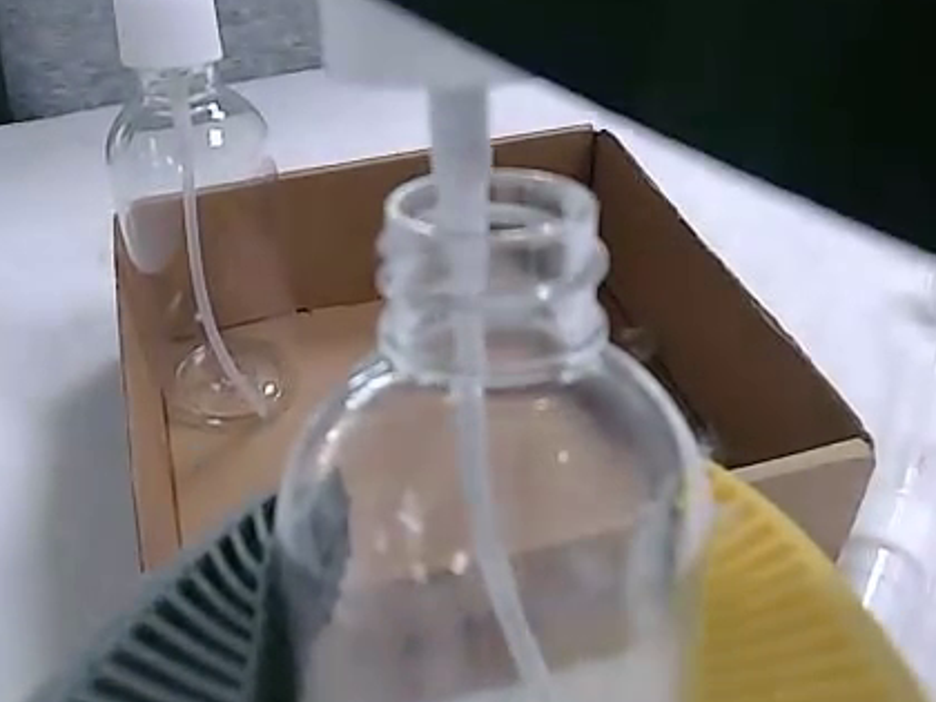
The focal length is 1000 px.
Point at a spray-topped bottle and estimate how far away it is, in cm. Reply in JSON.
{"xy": [190, 134], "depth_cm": 27.0}
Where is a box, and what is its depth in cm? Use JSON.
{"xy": [288, 244], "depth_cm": 33.5}
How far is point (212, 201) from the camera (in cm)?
27.8
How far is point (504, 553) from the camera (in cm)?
11.5
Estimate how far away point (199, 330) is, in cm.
29.4
